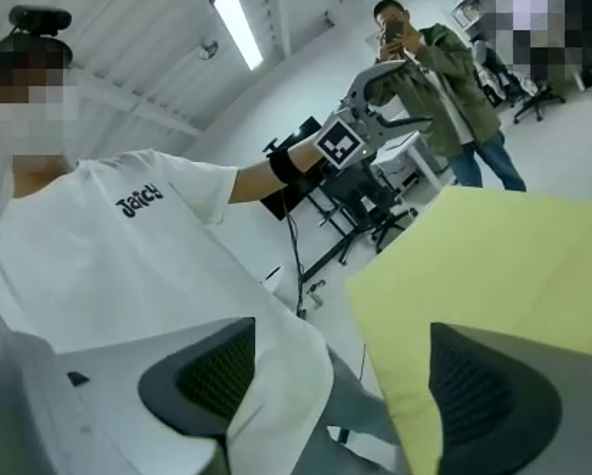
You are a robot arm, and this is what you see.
Which is more close to camera, the spot at pixel (x=339, y=63) or the spot at pixel (x=435, y=48)? Reply in plain English.
That's the spot at pixel (x=435, y=48).
What distance is the spot at pixel (x=220, y=106) from the camera at? Reply in plain English.
I'd say 300 cm.
Of the spot at pixel (x=402, y=372) and the spot at pixel (x=340, y=224), which one is farther from the camera? Reply in plain English.
The spot at pixel (x=340, y=224) is deeper.
Taking depth into account, what's the distance between the spot at pixel (x=339, y=63) and the spot at pixel (x=326, y=257)? Reply in plain English.
Roughly 280 cm in a straight line.
Kindly provide the distance between the spot at pixel (x=340, y=224) and the spot at pixel (x=220, y=106). Reply in plain English.
Best guess: 255 cm.
What's the range from the camera to the spot at pixel (x=502, y=124)? Reply in plain English.
Around 170 cm.
At what distance from the camera does the spot at pixel (x=326, y=257) appear? Reply in plain English.
It's about 284 cm away.
